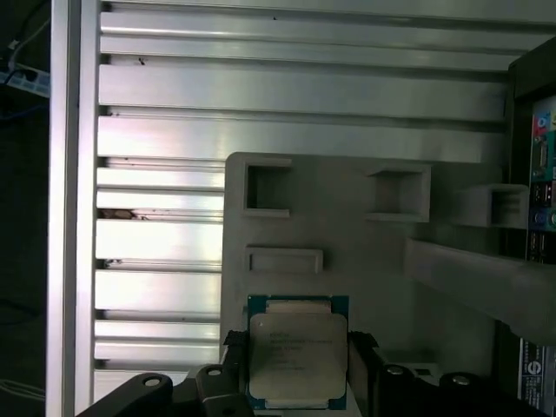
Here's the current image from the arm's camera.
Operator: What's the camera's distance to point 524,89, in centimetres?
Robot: 24.4 centimetres
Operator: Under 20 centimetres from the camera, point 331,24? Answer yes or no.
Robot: no
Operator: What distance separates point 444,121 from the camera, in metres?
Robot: 0.271 metres
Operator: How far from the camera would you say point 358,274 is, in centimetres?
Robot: 26.5 centimetres
